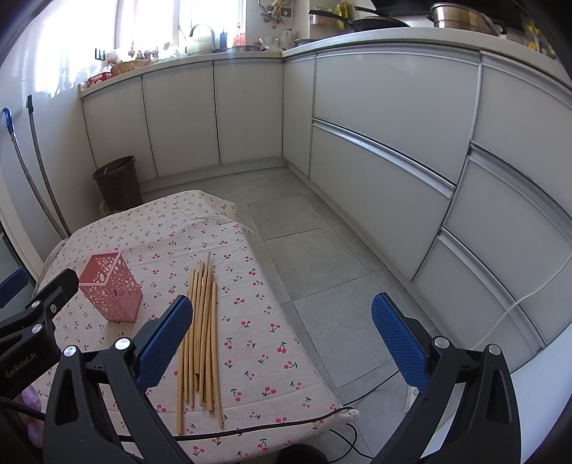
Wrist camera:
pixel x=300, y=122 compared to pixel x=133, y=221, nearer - Pixel x=133, y=221.
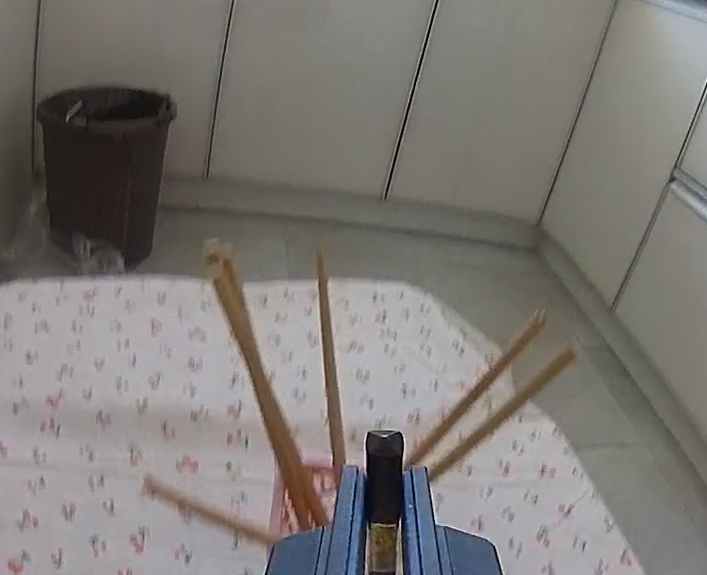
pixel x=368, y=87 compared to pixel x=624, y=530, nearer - Pixel x=624, y=530.
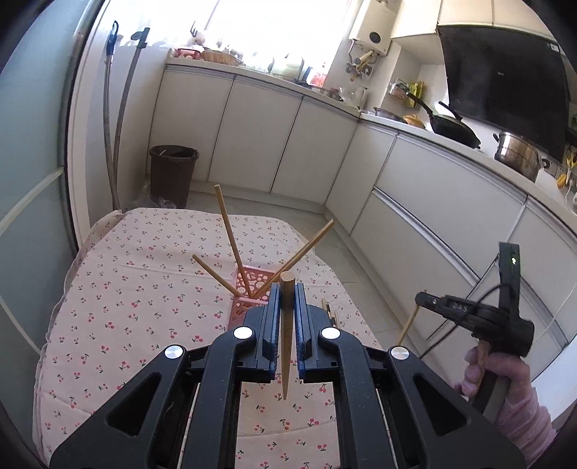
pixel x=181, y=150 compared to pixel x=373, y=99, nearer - Pixel x=181, y=150.
